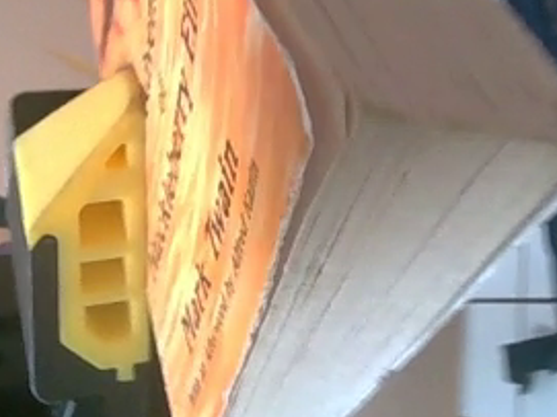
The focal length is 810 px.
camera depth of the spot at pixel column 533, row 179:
0.093 m
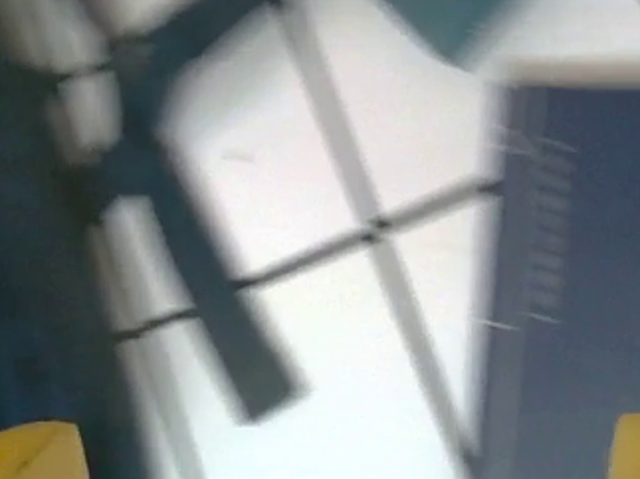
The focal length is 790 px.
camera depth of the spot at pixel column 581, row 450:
0.212 m
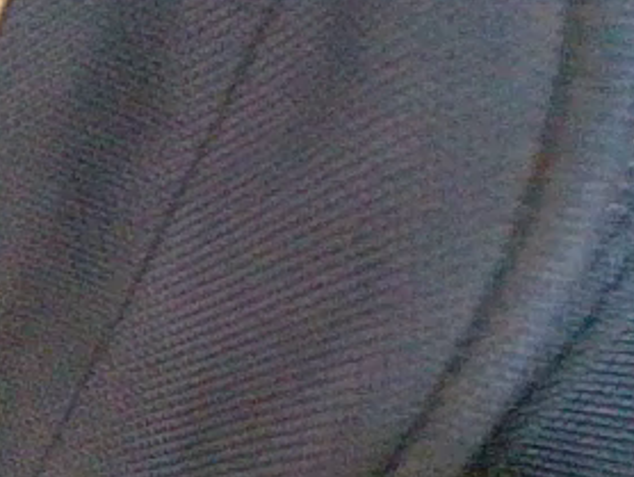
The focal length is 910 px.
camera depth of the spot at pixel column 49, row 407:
0.089 m
